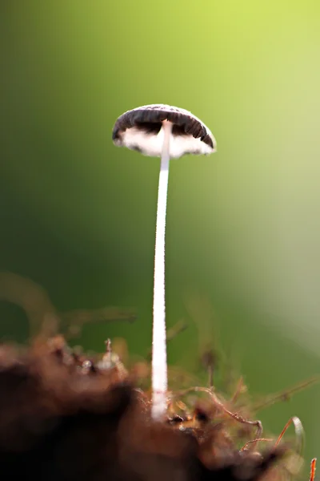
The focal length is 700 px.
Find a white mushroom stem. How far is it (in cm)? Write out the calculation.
Position in the image: (161, 286)
Endpoints: (158, 418), (166, 120)
Size in the image = √((166 − 158)² + (418 − 120)²) = 298 px
Actual size ≈ 4.2 cm
Distance = focal length × actual size / size in the image = 700 × 4.2 / 298 = 9.9 cm
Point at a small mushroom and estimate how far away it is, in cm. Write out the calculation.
Position in the image: (165, 145)
Endpoints: (158, 419), (162, 104)
Size in the image = √((162 − 158)² + (419 − 104)²) = 315 px
Actual size ≈ 5.0 cm
Distance = focal length × actual size / size in the image = 700 × 5.0 / 315 = 11.1 cm
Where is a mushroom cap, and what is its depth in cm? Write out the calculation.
Position in the image: (153, 135)
Endpoints: (114, 126), (214, 139)
Size in the image = √((214 − 114)² + (139 − 126)²) = 101 px
Actual size ≈ 1.8 cm
Distance = focal length × actual size / size in the image = 700 × 1.8 / 101 = 12.5 cm
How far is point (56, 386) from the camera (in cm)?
7.4
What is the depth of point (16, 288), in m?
0.10
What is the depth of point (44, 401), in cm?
7.4
